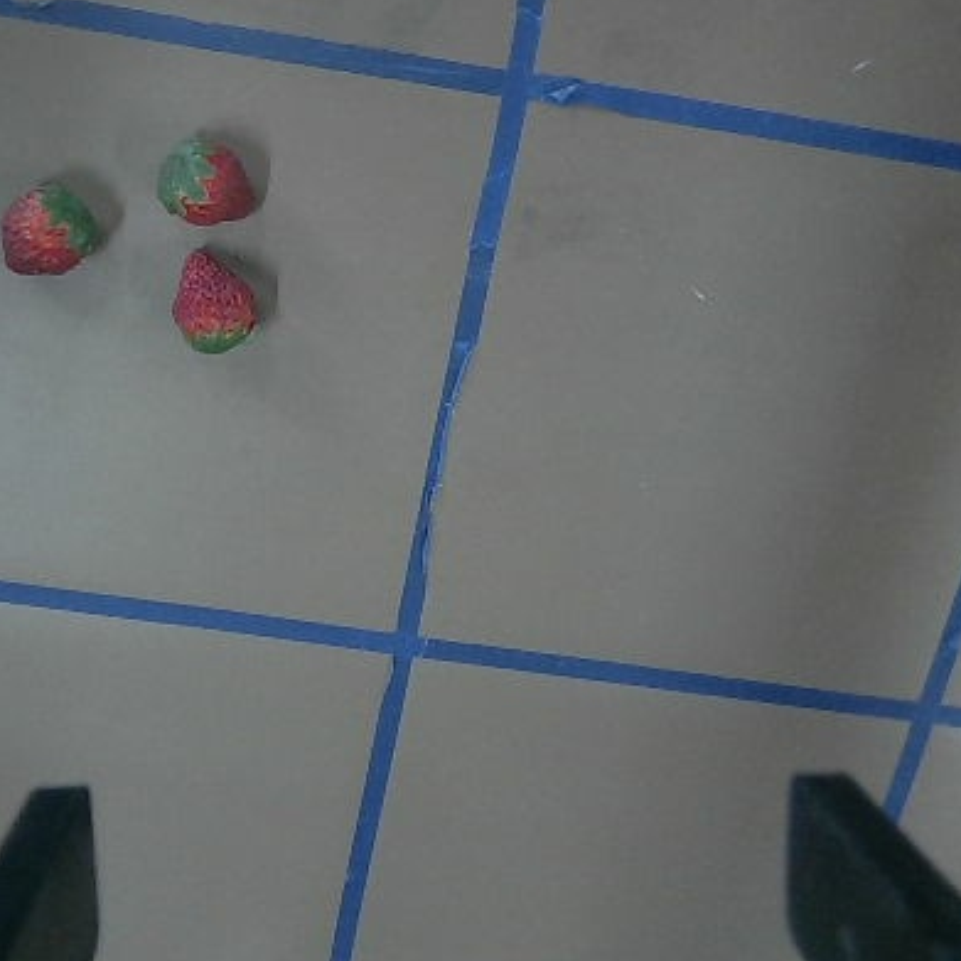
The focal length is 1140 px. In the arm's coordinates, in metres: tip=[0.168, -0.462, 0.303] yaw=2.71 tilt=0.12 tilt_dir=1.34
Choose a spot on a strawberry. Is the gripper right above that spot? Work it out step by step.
Strawberry: at (215, 305)
Spot straight below the gripper: (365, 370)
Offset right in the picture ≈ -0.056 m
Offset up in the picture ≈ 0.031 m
Picture right, in the arm's axes = (cos(yaw), sin(yaw)) = (cos(2.71), sin(2.71)) = (-0.908, 0.418)
Picture up, in the arm's axes = (-sin(yaw), cos(yaw)) = (-0.418, -0.908)
Move = offset right × picture right + offset up × picture up = -0.056 × (-0.908, 0.418) + 0.031 × (-0.418, -0.908) = (0.038, -0.052) m
New position = tip + move = (0.168, -0.462) + (0.038, -0.052) = (0.206, -0.514) m
Distance to move = √(0.038² + (-0.052)²) = 0.064 m
Lined up (within 0.02 m)? 0.064 ≥ 0.02, so no
